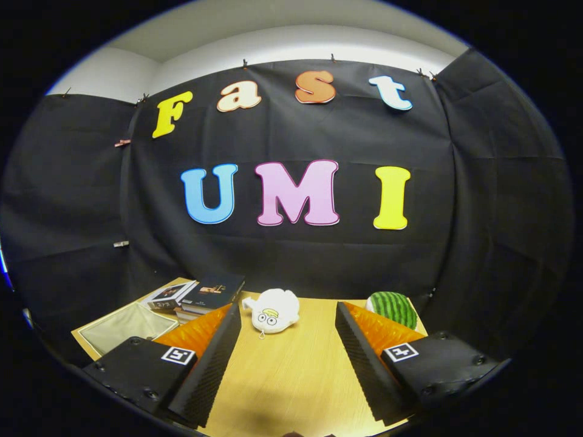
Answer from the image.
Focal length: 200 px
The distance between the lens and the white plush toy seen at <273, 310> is 55 cm.
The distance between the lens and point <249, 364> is 39 cm.
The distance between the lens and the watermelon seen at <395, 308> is 42 cm.
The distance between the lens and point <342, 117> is 80 cm.
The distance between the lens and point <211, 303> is 53 cm.
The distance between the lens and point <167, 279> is 104 cm.
